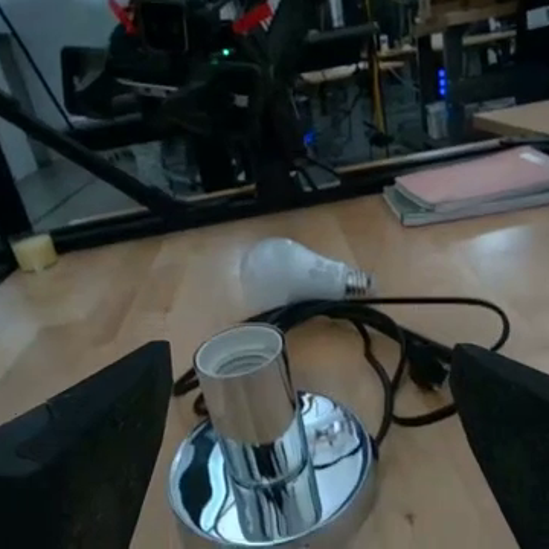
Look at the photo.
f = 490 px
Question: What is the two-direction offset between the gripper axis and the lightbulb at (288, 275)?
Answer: right by 1.0 cm, down by 7.6 cm

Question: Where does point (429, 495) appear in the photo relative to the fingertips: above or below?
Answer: below

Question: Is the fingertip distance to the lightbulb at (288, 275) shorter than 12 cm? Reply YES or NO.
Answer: NO

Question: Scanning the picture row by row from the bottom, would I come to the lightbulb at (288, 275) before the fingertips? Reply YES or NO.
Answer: NO

